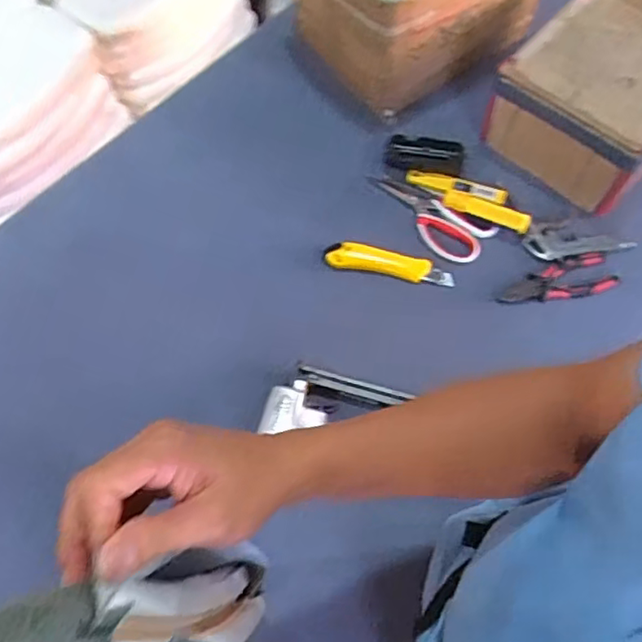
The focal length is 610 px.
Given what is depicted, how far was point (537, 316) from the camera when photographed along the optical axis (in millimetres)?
774

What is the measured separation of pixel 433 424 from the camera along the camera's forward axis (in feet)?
1.296

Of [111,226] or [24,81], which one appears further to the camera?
[24,81]

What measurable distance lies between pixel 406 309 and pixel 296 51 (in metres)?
0.470

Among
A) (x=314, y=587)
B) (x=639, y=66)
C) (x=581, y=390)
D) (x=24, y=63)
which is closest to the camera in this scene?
(x=581, y=390)

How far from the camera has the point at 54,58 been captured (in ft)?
5.153

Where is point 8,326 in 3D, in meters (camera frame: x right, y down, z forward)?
(-0.387, 0.007, 0.757)

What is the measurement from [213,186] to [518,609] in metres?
0.670

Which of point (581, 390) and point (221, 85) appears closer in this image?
point (581, 390)

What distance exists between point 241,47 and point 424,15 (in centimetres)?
32.4

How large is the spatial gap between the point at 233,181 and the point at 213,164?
37 mm

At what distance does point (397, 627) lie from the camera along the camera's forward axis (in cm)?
64.7

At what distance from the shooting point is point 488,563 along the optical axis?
1.553ft

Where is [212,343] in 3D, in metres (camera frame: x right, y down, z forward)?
(-0.140, 0.029, 0.788)

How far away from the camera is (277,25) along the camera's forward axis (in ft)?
3.155

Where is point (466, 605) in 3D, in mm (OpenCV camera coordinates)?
(112, 219, 470)

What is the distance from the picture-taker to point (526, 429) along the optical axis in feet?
1.311

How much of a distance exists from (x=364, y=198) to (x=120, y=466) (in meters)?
0.625

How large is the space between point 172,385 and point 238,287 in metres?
0.153

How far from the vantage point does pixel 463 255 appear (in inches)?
31.77

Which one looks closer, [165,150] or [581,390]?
[581,390]

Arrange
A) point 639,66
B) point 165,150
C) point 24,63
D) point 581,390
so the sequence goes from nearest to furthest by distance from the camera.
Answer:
point 581,390 < point 639,66 < point 165,150 < point 24,63

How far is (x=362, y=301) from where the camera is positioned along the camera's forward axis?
0.786 m
